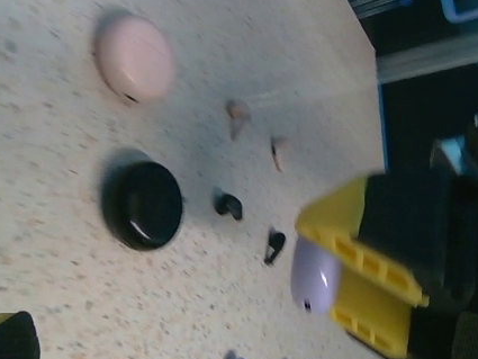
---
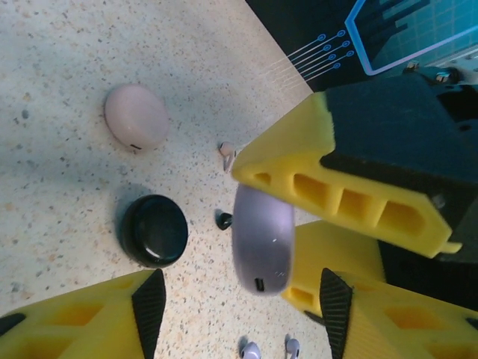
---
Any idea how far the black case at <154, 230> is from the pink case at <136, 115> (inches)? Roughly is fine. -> My estimate is 3in.
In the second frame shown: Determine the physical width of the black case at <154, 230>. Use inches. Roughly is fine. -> Maybe 2in.
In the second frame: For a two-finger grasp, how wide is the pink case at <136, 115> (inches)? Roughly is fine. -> About 2in across.
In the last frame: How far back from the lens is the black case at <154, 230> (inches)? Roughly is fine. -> Approximately 7in.
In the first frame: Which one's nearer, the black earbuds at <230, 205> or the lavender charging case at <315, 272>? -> The lavender charging case is nearer the lens.
